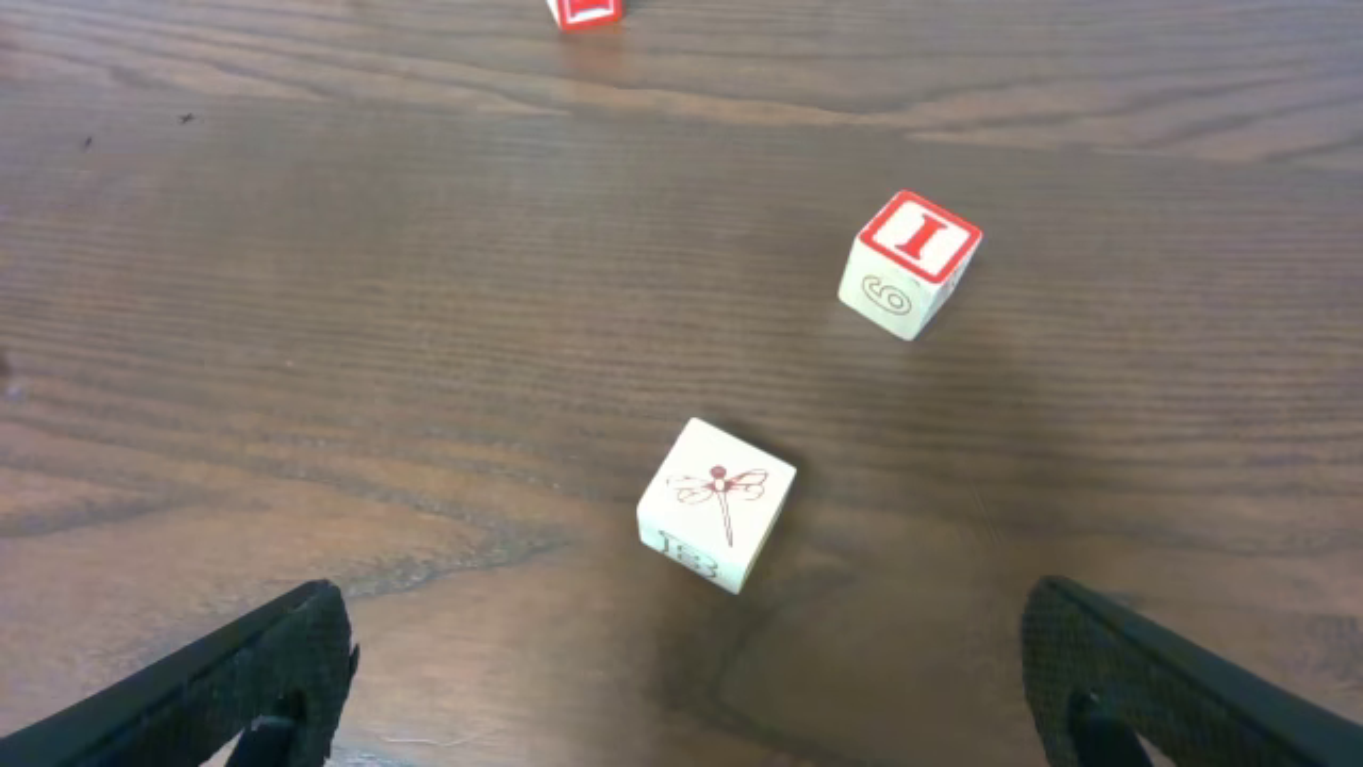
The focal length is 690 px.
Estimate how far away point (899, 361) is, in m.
0.23
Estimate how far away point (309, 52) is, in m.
0.31
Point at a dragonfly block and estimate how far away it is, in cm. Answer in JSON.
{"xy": [716, 506], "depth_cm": 16.9}
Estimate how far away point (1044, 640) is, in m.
0.09
